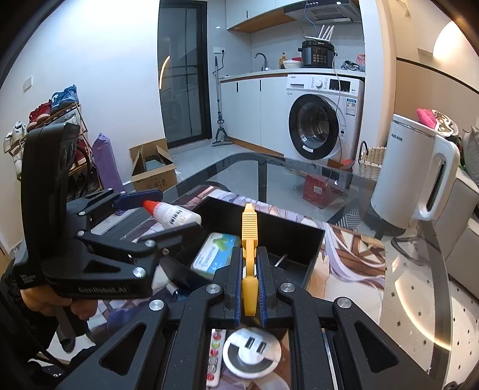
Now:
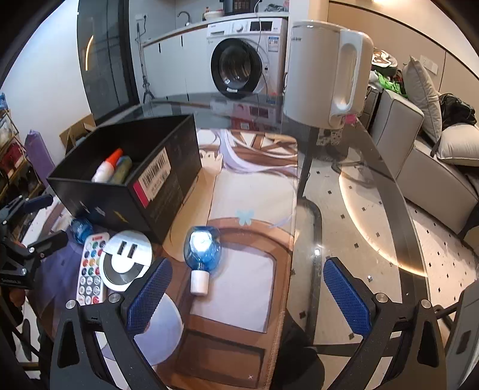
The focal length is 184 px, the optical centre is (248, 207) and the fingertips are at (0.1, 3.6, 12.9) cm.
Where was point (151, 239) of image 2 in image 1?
[278, 339]
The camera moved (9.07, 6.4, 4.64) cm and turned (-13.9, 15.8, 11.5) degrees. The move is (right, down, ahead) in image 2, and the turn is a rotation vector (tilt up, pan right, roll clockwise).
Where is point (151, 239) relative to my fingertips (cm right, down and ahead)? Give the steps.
Match in image 1: (278, 339)
Lens distortion: too large to triangulate
Depth ~ 15.0 cm
Right of the camera ~ -8.9 cm
Down from the camera ~ 2.9 cm
From the fingertips = (right, down, depth) - fingertips = (-8.9, 2.9, 15.0) - (0.1, 3.6, 12.9) = (-9.0, -0.7, 2.1) cm
Between the fingers? no
